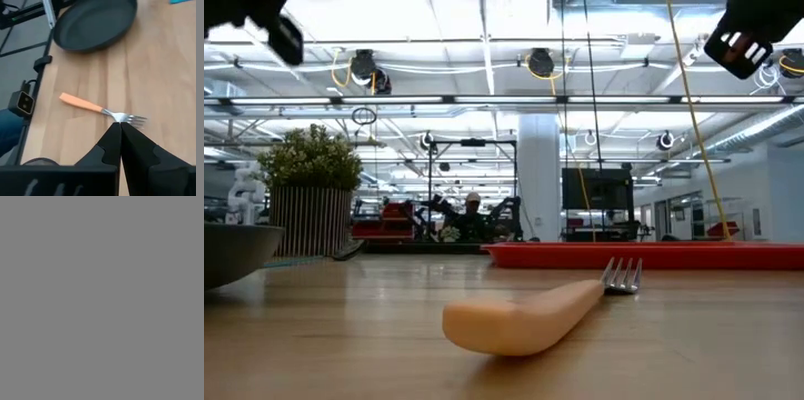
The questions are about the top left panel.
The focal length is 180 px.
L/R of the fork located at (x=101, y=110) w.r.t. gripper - Left
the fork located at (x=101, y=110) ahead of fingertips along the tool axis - 210 mm
